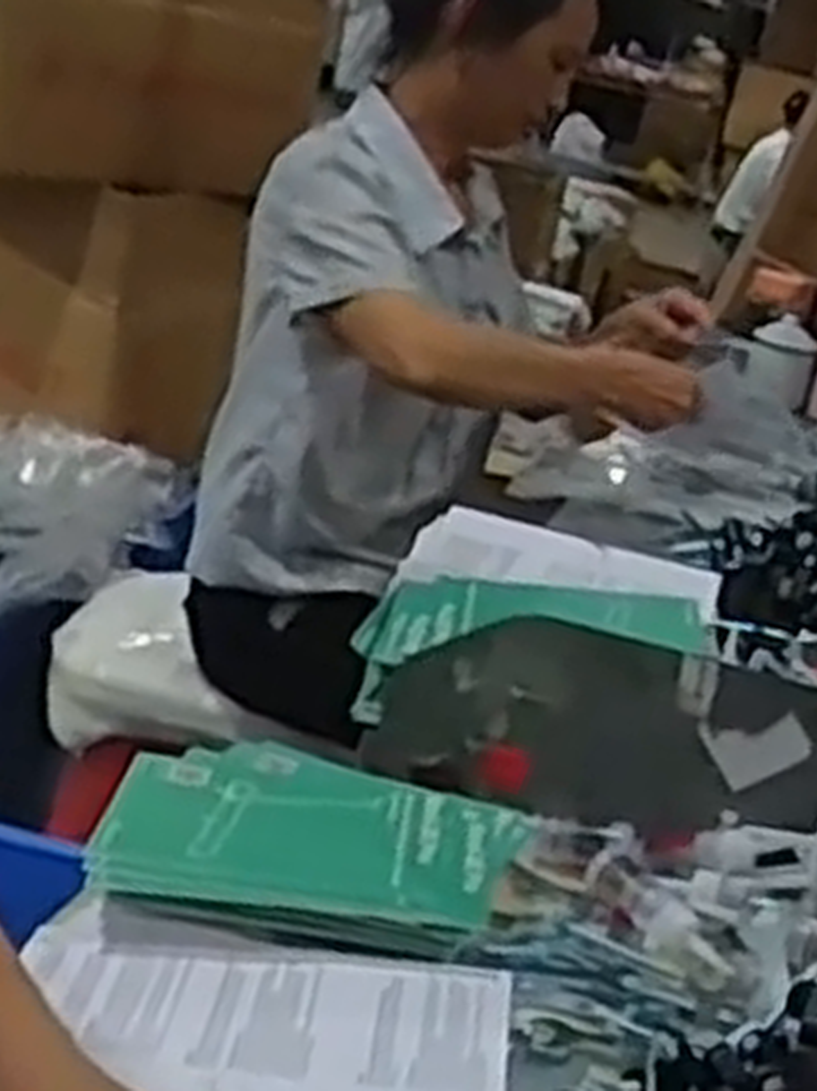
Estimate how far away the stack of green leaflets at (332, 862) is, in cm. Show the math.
Edge pixels: (108, 804), (492, 908)
Actual size ≈ 21.1 cm
Apparent size = √((492 − 108)² + (908 − 804)²) = 398 px
Focal length ≈ 1700 px
Distance from the camera = focal length × actual size ÷ apparent size = 1700 × 21.1 ÷ 398 = 90.1 cm
